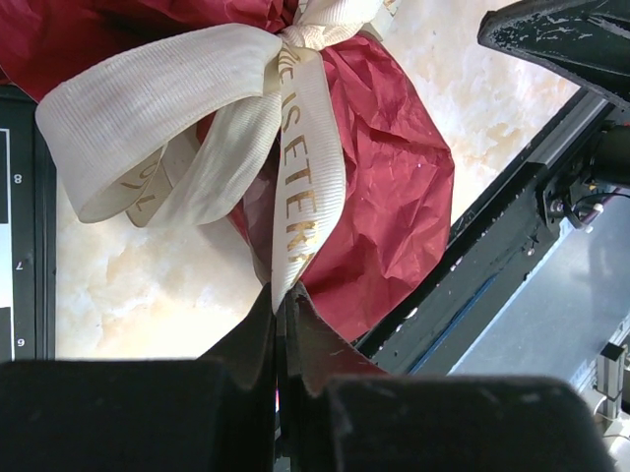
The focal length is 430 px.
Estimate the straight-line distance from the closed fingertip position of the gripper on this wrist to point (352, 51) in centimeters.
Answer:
10.3

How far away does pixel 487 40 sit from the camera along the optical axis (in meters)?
0.179

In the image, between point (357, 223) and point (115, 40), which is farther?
point (357, 223)

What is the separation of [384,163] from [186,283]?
0.414ft

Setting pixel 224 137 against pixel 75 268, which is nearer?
pixel 224 137

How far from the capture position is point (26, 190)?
154mm

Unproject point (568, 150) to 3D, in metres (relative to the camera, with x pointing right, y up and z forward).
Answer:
(0.257, 0.087, 0.450)

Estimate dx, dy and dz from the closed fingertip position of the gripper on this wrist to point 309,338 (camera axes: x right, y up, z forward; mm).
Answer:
(10, -3, -56)

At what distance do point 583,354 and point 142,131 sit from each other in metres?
0.841

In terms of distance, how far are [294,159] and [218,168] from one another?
0.100ft

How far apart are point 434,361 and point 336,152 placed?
14.10 inches

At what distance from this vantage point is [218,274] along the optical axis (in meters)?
0.246

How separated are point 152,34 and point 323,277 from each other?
140mm

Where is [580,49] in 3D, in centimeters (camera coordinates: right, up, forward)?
(10.4, 7.4, 17.4)

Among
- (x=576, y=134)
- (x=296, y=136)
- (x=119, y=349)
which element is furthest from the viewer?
(x=576, y=134)

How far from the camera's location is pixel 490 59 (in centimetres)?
33.3

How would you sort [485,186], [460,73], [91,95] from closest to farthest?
[91,95]
[460,73]
[485,186]

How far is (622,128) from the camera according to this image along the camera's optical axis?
46.1cm

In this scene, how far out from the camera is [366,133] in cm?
20.6

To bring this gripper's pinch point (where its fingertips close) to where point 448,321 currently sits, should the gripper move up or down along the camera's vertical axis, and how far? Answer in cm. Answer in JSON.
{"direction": "down", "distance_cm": 6.4}

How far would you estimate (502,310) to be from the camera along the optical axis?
48.7 cm

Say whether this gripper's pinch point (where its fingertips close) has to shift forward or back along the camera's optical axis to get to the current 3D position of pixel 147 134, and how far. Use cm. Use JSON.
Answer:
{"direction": "back", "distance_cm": 5.1}

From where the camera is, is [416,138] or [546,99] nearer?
[416,138]

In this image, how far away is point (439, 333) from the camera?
42.1 cm

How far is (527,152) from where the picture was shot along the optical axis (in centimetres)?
41.7

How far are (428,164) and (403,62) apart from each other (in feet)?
0.269

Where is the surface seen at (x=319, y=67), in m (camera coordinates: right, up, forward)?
(0.001, 0.052, 0.132)
